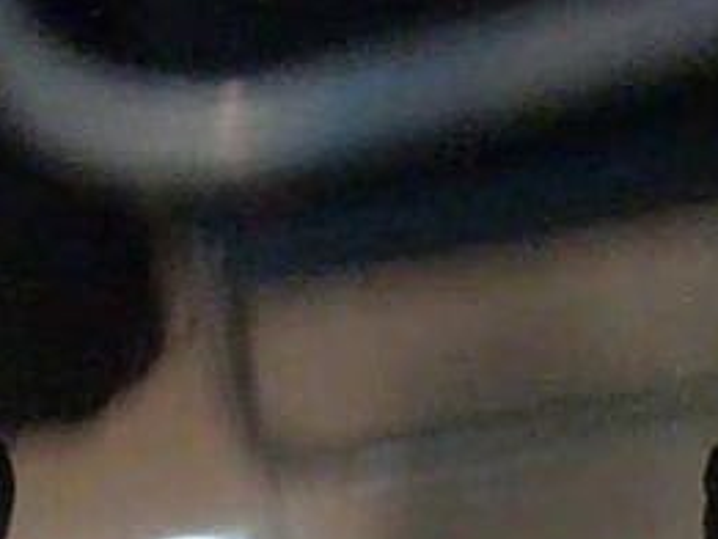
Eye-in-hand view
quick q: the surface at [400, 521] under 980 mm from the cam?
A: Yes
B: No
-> A
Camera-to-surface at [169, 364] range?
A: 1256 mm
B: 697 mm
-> B
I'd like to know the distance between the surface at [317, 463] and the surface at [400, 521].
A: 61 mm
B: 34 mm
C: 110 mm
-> A
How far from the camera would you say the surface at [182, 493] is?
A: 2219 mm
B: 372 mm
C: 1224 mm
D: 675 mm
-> D
